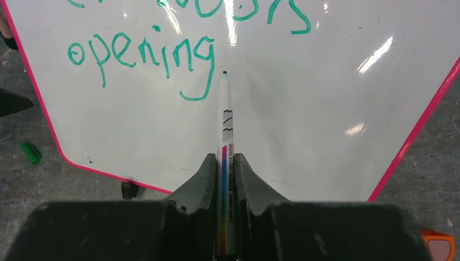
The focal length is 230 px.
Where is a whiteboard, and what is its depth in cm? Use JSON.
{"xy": [337, 65], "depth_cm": 19.3}
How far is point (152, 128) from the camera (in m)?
0.28
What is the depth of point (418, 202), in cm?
32.3
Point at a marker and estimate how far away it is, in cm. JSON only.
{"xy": [225, 244], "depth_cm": 9.2}
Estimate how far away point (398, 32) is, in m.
0.17
